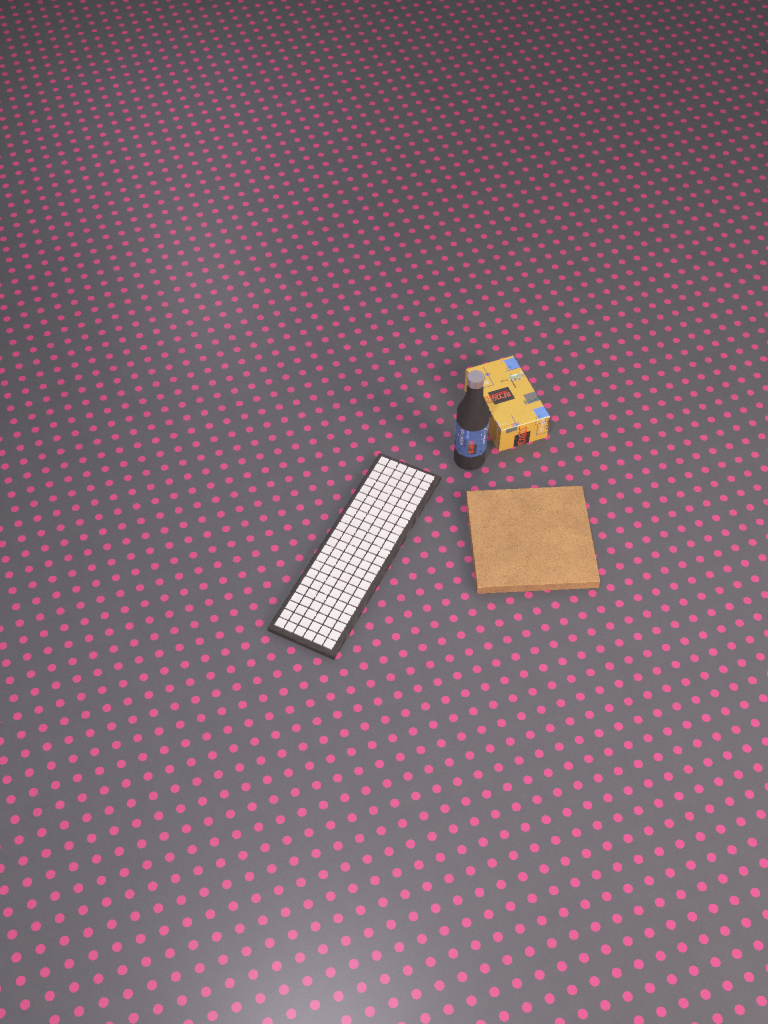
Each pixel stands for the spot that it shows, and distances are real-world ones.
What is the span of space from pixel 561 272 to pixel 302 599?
99.2 cm

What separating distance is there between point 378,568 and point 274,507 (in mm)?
245

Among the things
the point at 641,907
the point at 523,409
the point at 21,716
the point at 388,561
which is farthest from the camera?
the point at 523,409

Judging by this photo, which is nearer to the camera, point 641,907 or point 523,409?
point 641,907

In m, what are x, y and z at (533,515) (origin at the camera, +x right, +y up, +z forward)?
(0.274, -0.006, 2.301)

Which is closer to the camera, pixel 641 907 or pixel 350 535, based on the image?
pixel 641 907

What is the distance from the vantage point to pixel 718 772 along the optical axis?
6.641 ft

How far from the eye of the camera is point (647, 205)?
2840 mm

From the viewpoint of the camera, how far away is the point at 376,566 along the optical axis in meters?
2.242

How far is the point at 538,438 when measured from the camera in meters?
2.432

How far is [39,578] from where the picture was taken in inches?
88.57

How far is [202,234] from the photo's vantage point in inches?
109.74

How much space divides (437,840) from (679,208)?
1.593m

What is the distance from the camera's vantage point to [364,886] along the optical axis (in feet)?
6.285

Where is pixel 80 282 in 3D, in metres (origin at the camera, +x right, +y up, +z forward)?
(-0.652, 0.493, 2.699)

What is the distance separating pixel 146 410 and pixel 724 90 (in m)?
1.667

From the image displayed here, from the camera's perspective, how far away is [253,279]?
2702mm
